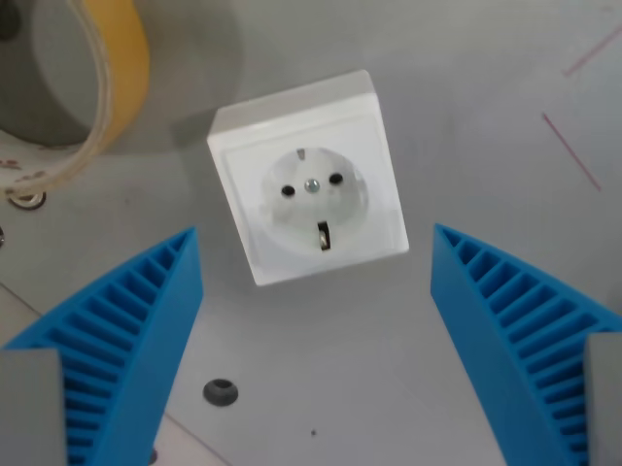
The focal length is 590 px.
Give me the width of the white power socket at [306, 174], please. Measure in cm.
6.0 centimetres

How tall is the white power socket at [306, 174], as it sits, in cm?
5.0 centimetres

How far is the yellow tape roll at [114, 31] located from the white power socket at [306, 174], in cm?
8.1 centimetres

